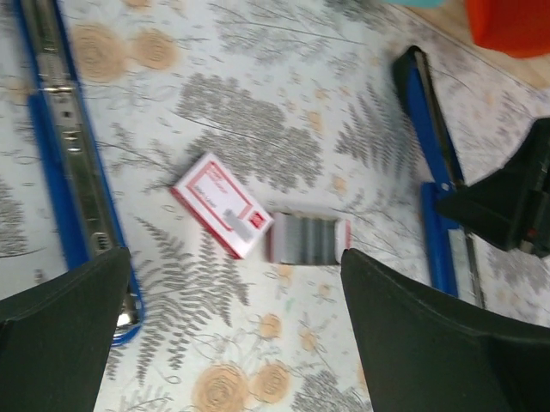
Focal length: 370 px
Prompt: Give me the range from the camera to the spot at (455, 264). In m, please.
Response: 0.387 metres

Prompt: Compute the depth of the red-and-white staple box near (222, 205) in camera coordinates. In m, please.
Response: 0.248 metres

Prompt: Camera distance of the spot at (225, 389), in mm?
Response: 244 millimetres

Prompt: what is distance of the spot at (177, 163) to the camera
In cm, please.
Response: 24.7 centimetres

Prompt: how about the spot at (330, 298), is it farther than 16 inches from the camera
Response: No

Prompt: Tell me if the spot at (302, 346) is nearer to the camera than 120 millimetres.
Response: No

